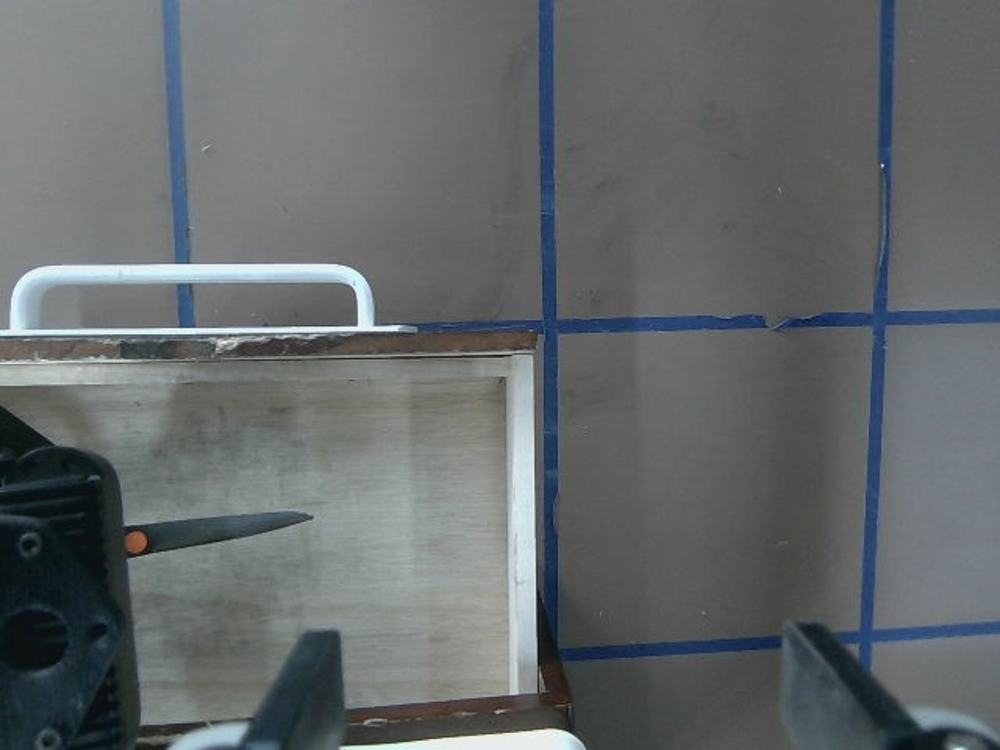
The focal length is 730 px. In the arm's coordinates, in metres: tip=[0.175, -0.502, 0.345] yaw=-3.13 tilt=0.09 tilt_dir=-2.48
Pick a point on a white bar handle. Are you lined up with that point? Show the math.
White bar handle: at (36, 282)
Going straight down, the gripper lands at: (499, 467)
Offset right in the image ~ -0.211 m
Offset up in the image ~ 0.099 m
Image right, in the arm's axes = (cos(yaw), sin(yaw)) = (cos(-3.13), sin(-3.13)) = (-1.000, -0.012)
Image up, in the arm's axes = (-sin(yaw), cos(yaw)) = (0.012, -1.000)
Move = offset right * image right + offset up * image up = -0.211 * (-1.000, -0.012) + 0.099 * (0.012, -1.000) = (0.212, -0.096) m
Goal = tip + move = (0.175, -0.502) + (0.212, -0.096) = (0.387, -0.598) m
Length of the move = sqrt(0.212**2 + (-0.096)**2) = 0.233 m
Lined up (within 0.02 m)? 0.233 >= 0.02, so no
